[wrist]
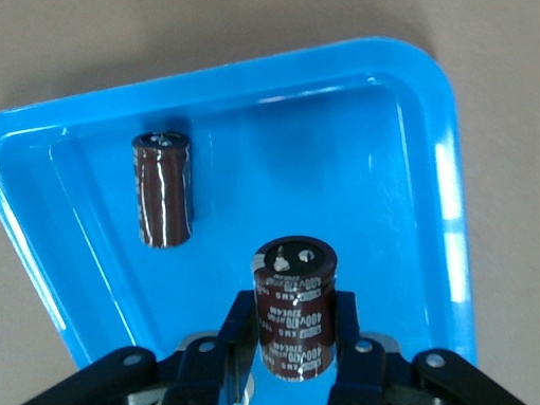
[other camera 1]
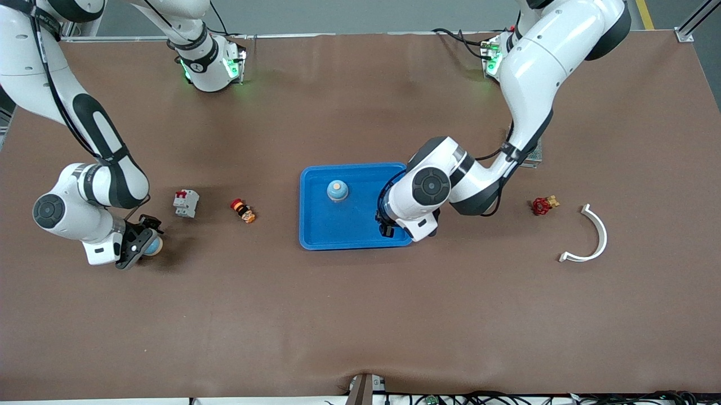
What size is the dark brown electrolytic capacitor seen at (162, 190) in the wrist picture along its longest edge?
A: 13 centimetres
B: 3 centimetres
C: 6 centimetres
C
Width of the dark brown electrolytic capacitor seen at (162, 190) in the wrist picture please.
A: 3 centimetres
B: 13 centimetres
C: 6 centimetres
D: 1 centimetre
A
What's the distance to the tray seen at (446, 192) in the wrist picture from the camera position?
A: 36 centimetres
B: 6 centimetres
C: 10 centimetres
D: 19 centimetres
D
